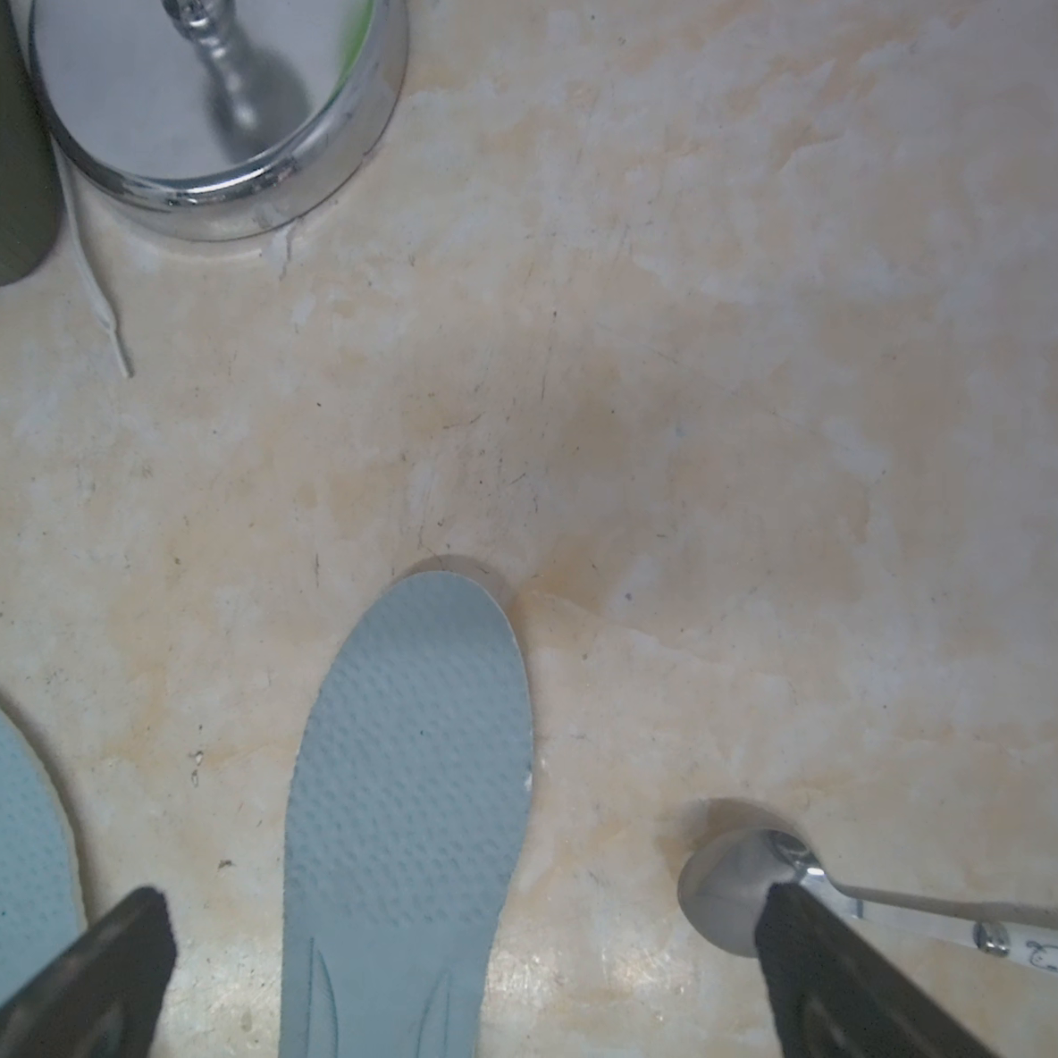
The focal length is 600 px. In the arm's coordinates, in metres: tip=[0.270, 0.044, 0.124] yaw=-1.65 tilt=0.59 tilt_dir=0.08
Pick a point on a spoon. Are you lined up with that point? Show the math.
Spoon: at (921, 913)
Going straight down, the gripper lands at: (507, 755)
Error right in the picture: about 0.128 m
Error up in the picture: about -0.042 m
Picture right, in the arm's axes = (cos(yaw), sin(yaw)) = (cos(-1.65), sin(-1.65)) = (-0.079, -0.997)
Picture up, in the arm's axes = (-sin(yaw), cos(yaw)) = (0.997, -0.079)
Move = error right * picture right + error up * picture up = 0.128 * (-0.079, -0.997) + (-0.042) * (0.997, -0.079) = (-0.052, -0.124) m
Target = tip + move = (0.270, 0.044) + (-0.052, -0.124) = (0.218, -0.080) m
Distance to move = sqrt((-0.052)^2 + (-0.124)^2) = 0.134 m
Lined up (within 0.02 m)? 0.134 >= 0.02, so no
